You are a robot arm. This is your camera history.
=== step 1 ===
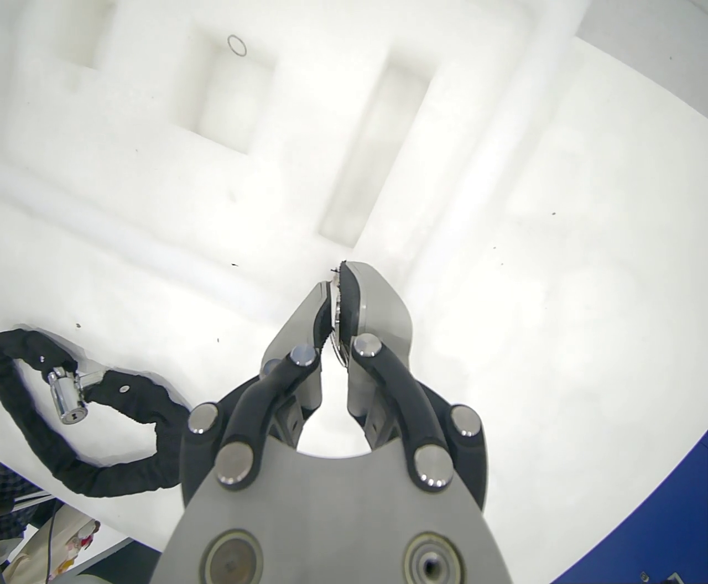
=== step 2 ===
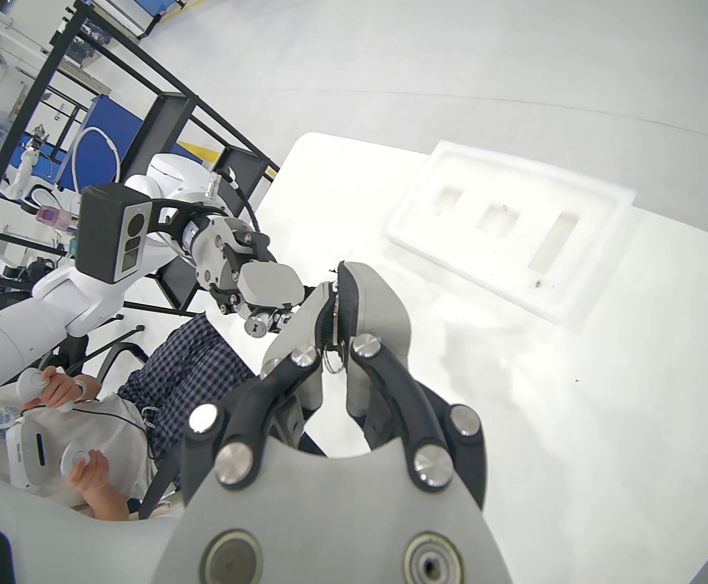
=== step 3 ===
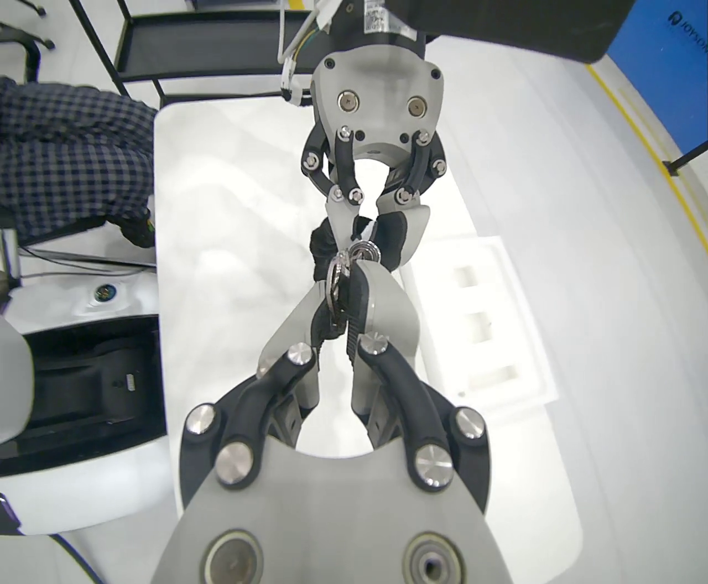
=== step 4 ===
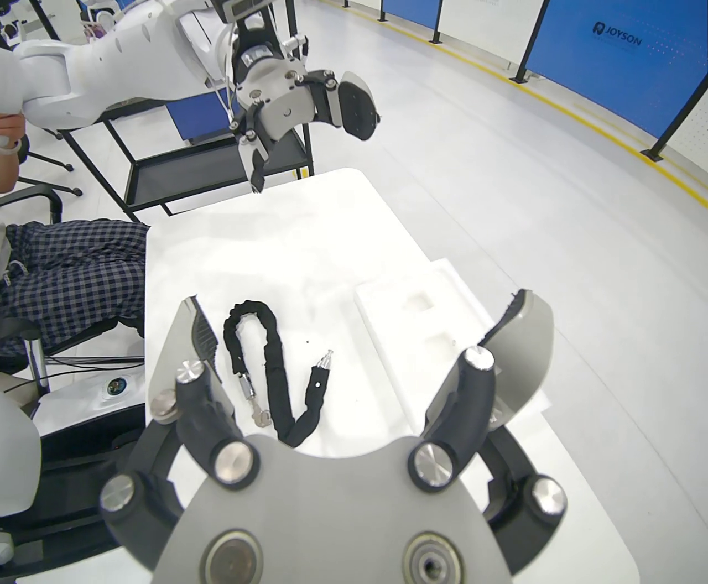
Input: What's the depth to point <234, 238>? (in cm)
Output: 63.2 centimeters
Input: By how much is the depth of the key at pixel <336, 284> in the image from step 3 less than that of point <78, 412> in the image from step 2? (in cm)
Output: 53.7 centimeters
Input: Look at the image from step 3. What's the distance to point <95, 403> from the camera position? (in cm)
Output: 60.3 centimeters
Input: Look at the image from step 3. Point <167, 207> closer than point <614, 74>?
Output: yes
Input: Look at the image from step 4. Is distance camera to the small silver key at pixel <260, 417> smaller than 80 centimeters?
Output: yes
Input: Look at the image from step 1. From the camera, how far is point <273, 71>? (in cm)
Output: 12.9 centimeters
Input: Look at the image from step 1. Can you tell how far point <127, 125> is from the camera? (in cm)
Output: 14.0 centimeters
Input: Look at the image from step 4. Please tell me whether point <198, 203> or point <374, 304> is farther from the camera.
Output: point <198, 203>
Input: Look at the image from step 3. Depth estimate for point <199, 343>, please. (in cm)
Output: 40.0 centimeters
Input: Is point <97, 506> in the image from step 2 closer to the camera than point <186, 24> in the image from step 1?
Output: no
